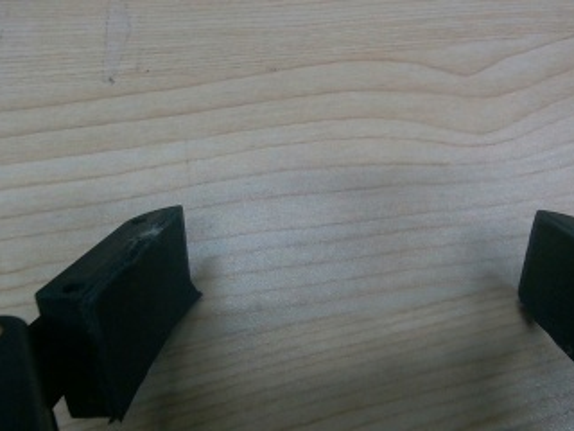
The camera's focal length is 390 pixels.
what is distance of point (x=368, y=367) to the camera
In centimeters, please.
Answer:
9.1 centimeters
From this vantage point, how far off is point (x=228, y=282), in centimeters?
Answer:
10.4 centimeters
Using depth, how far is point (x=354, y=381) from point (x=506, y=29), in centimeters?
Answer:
13.6 centimeters
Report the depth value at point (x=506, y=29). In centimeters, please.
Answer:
13.8 centimeters
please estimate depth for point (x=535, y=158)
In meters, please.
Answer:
0.113 meters
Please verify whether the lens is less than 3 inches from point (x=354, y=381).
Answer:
no
